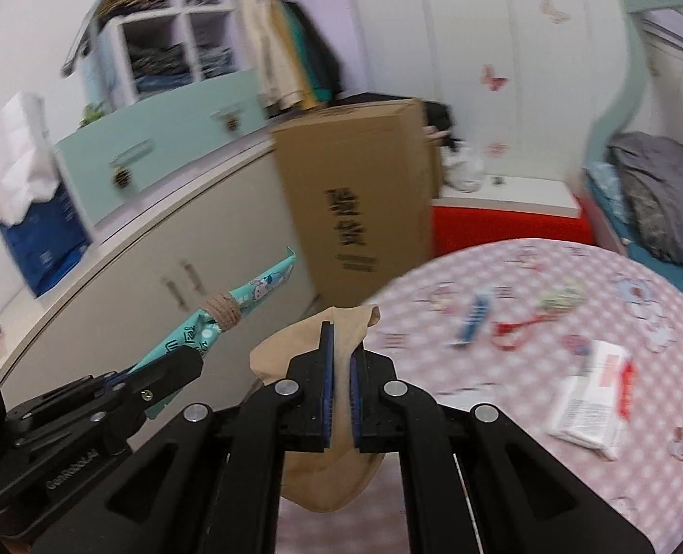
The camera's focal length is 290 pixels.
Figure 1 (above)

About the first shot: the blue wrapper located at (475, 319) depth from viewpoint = 283 mm
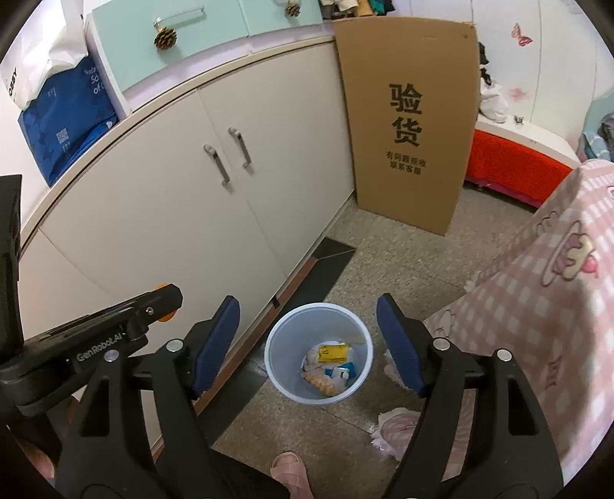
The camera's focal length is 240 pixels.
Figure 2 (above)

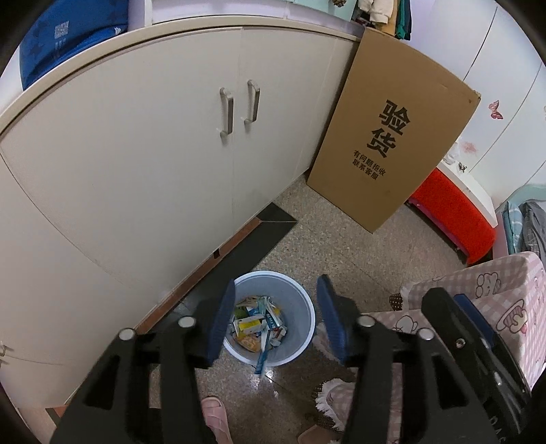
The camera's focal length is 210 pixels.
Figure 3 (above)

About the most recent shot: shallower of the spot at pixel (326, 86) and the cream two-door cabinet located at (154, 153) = the cream two-door cabinet located at (154, 153)
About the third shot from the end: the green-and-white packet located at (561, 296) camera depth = 270 mm
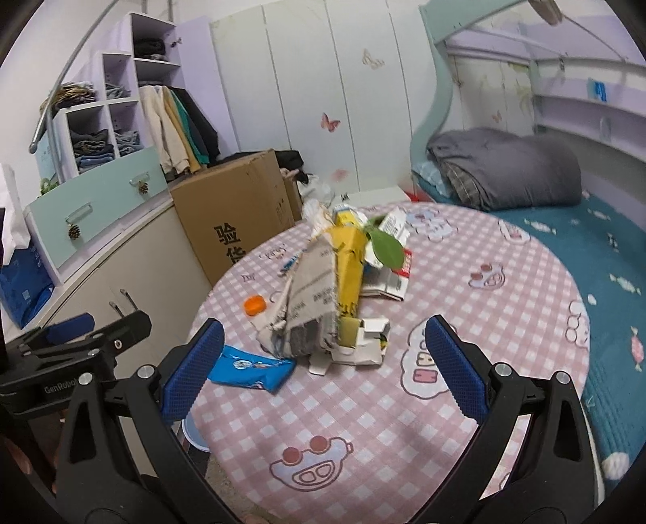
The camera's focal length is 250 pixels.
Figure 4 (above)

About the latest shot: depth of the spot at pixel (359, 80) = 1263 mm
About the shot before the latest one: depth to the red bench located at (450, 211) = 898 mm
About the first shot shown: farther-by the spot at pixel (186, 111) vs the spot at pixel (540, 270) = 352 mm
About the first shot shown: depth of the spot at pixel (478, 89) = 1022 mm
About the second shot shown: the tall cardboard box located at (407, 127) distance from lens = 661 mm
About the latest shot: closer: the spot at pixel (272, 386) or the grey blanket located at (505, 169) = the spot at pixel (272, 386)
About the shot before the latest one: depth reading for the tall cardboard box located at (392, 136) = 610 mm
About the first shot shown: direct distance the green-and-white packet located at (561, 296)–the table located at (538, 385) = 126 mm
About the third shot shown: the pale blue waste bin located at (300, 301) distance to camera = 536 mm
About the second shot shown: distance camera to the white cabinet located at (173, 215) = 402 mm
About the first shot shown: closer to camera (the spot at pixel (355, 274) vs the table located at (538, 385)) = the table located at (538, 385)
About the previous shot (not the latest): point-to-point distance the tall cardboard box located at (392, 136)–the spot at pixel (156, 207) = 749 mm
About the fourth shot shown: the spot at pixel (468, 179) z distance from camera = 943 mm
